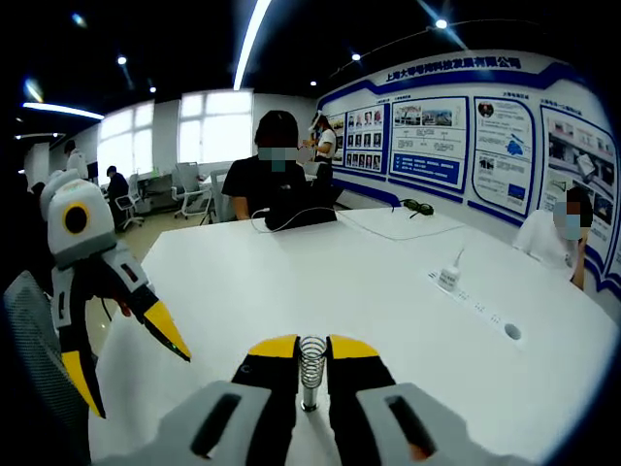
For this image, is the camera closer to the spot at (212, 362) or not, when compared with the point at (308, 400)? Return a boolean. false
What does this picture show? A wide-angle view of an office where robot grippers with yellow and black fingers work at a white table, one holding a small metal spring, with people around the room.
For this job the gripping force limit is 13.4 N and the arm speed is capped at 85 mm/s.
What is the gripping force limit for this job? The gripping force limit is 13.4 N.
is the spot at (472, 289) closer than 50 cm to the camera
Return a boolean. true
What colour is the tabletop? White.
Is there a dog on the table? No, there is no dog on the table.
